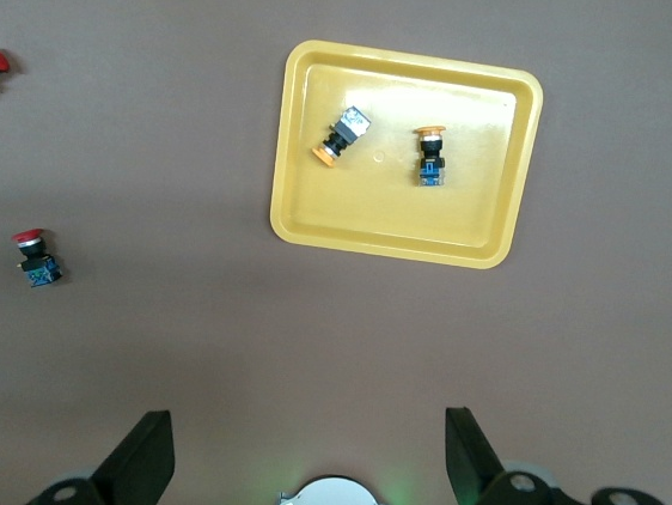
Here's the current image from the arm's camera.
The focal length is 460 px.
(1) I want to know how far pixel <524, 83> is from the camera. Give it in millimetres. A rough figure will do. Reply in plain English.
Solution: Pixel <524, 83> sits 589 millimetres from the camera.
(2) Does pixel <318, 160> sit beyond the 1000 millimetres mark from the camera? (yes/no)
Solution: No.
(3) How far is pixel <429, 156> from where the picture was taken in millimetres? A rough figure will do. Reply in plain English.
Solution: Looking through the camera, pixel <429, 156> is about 602 millimetres away.
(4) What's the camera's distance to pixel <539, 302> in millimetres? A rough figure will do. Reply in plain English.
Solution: Pixel <539, 302> has a depth from the camera of 675 millimetres.
